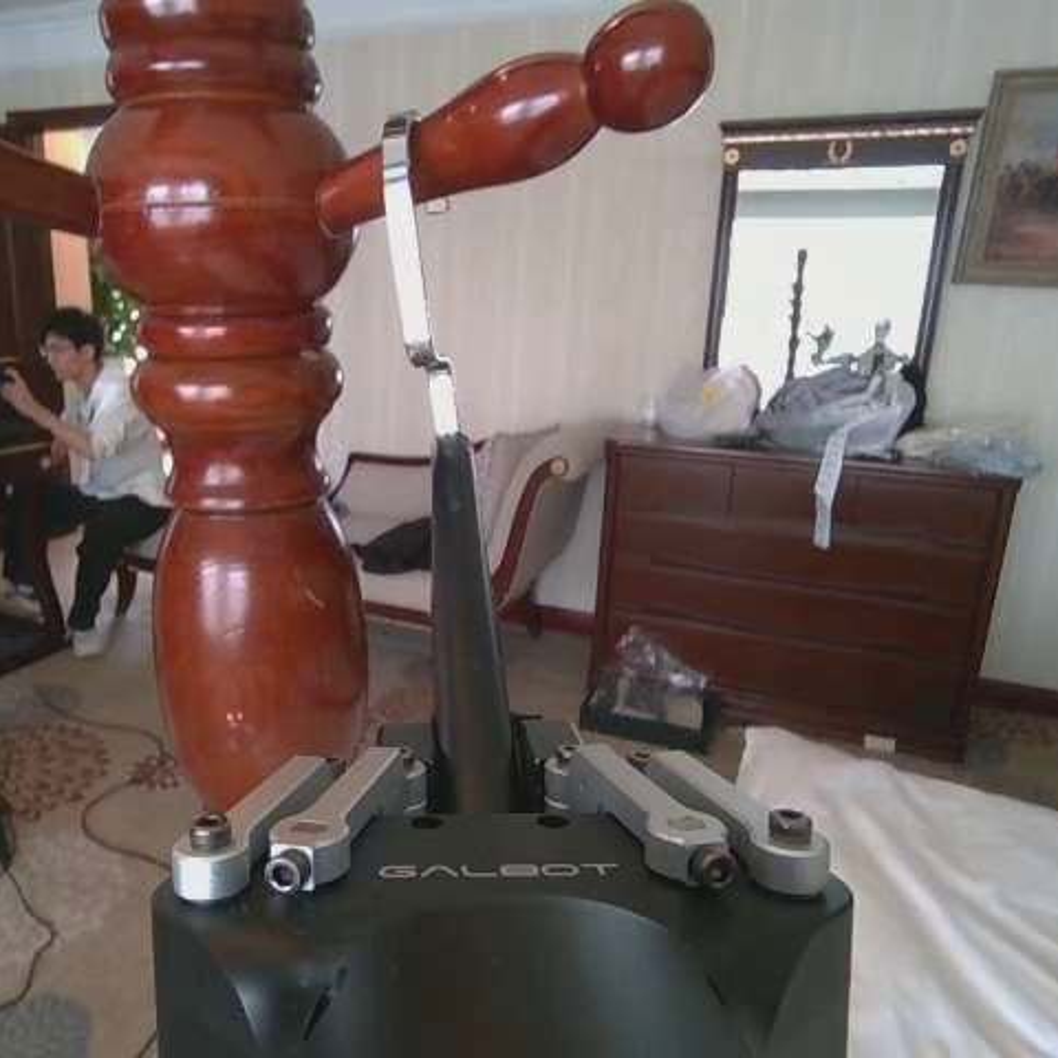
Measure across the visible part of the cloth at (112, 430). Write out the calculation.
Actual size ≈ 47.9 cm
Edges: (99, 373), (127, 495)
Size in the image = √((127 − 99)² + (495 − 373)²) = 125 px
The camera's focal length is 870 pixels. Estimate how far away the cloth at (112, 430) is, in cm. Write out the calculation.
Depth = focal length × actual size ÷ size in the image = 870 × 47.9 ÷ 125 = 333.4 cm
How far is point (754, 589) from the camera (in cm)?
277.3
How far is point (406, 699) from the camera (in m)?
2.93
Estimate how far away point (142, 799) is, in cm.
232.6
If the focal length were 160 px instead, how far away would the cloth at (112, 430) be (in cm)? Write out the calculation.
Depth = focal length × actual size ÷ size in the image = 160 × 47.9 ÷ 125 = 61.3 cm
